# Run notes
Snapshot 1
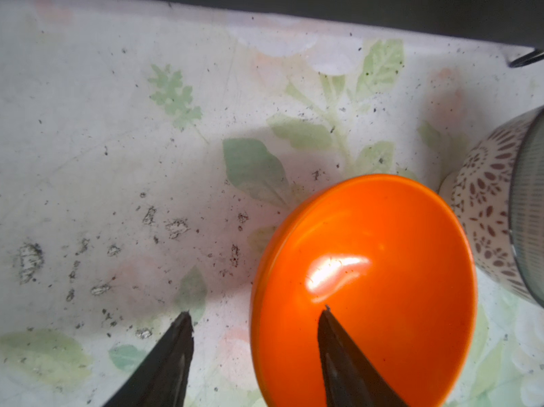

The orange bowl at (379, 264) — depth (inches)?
5.4 inches.
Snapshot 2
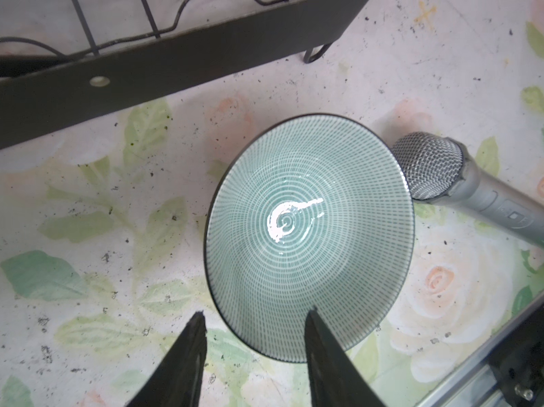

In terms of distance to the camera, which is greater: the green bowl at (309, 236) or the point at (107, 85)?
The green bowl at (309, 236) is further away.
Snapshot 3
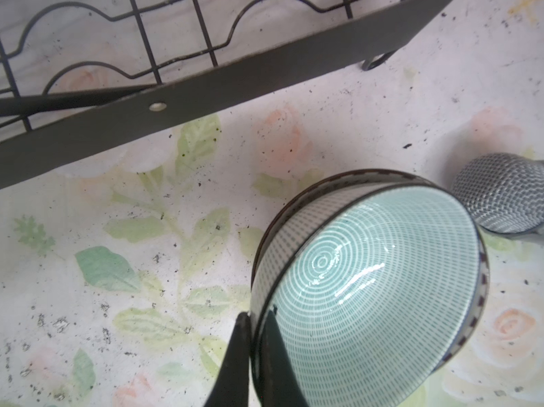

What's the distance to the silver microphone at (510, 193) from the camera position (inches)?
5.6 inches, roughly.
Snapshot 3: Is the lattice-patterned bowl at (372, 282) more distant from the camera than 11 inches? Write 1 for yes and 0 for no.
0
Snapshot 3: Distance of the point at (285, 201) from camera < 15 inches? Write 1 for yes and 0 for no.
1
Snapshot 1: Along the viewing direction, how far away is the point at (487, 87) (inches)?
About 7.9 inches from the camera.
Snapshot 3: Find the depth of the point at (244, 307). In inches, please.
Estimated at 7.0 inches.
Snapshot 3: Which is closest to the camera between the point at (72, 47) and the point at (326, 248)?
It looks like the point at (326, 248) is nearer.
